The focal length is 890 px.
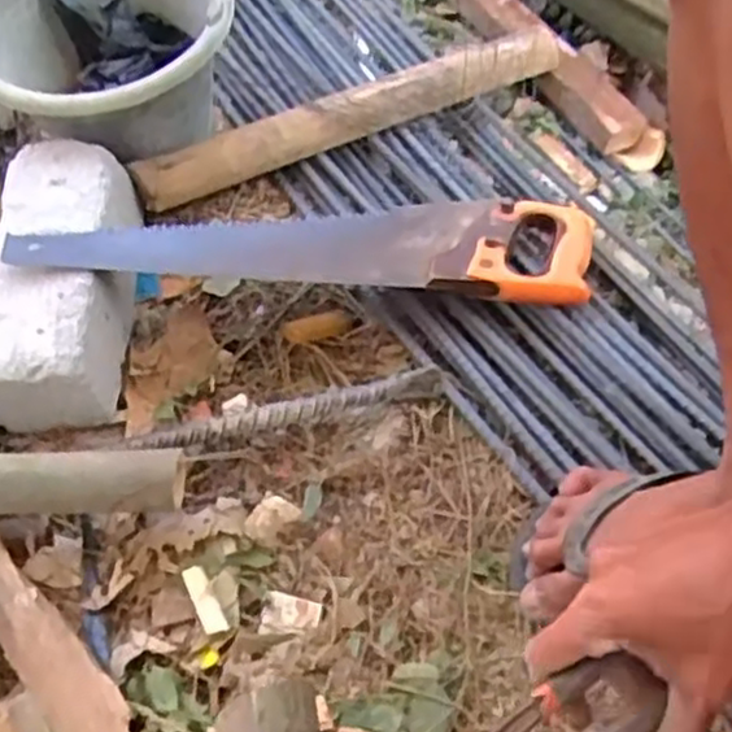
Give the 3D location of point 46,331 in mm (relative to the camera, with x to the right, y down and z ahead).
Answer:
(-255, -28, 717)

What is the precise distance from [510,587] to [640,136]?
542 millimetres

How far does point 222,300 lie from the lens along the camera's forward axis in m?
0.845

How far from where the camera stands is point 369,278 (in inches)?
30.46

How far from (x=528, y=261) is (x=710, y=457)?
9.96 inches

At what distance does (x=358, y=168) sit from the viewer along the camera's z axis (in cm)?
93.3

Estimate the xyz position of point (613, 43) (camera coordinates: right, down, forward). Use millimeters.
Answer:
(309, -403, 1078)

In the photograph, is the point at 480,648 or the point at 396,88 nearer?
the point at 480,648

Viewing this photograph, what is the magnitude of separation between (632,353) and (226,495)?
0.367 meters

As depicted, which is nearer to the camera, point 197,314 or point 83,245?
point 83,245

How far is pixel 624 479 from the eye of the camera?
668 mm

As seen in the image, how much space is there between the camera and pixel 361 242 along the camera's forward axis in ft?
2.605

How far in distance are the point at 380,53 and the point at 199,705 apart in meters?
0.760

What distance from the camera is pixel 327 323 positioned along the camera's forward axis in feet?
2.774

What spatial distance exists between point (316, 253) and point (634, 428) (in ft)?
1.002

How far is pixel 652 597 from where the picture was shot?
425mm

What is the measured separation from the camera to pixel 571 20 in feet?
3.675

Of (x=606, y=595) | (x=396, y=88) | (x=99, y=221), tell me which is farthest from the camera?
(x=396, y=88)

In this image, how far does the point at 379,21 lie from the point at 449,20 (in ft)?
0.294

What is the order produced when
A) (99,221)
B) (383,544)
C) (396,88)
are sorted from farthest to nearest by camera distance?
1. (396,88)
2. (99,221)
3. (383,544)

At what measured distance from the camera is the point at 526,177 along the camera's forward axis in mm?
945

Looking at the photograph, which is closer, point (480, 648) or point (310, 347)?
point (480, 648)

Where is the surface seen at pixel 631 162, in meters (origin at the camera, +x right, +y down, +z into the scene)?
(0.297, -0.227, 0.973)
